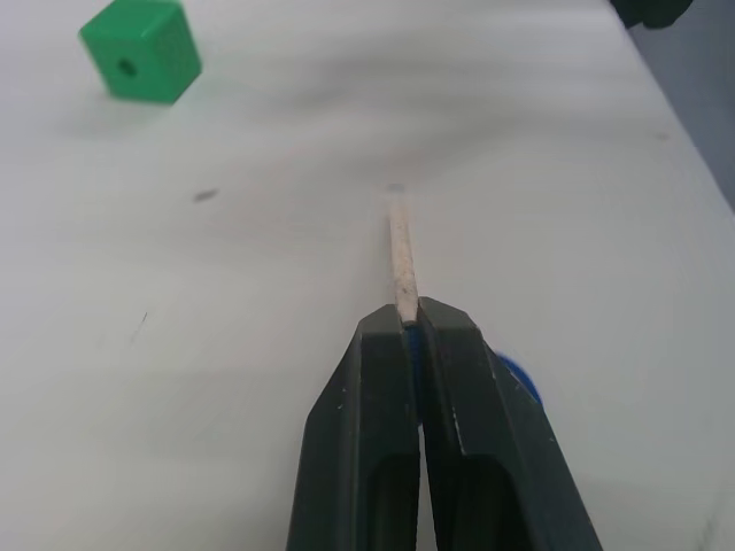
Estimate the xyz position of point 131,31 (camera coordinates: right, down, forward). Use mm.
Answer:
(-84, -87, 160)

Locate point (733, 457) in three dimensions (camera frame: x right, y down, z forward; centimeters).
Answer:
(8.0, 4.0, 9.7)

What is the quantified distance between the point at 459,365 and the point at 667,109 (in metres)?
0.166

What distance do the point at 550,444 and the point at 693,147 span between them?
0.495 feet

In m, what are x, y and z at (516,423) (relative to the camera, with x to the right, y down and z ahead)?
(0.021, 0.020, 0.062)

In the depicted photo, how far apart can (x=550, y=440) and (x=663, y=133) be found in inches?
6.07

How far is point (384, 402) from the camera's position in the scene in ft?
0.208

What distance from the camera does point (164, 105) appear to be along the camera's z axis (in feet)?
0.625

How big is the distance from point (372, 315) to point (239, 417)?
0.143 ft

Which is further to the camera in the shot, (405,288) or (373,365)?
(405,288)

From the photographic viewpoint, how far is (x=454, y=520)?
6.0cm

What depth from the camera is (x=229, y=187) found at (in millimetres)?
157

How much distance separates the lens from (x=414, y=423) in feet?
0.200

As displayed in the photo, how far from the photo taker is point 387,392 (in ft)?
0.212

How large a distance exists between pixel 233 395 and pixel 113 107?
15.4cm

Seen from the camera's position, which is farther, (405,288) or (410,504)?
(405,288)

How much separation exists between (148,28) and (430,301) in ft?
0.486

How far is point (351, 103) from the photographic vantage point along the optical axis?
0.180 metres

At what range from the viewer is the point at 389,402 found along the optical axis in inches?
2.49

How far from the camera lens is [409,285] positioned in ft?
0.346
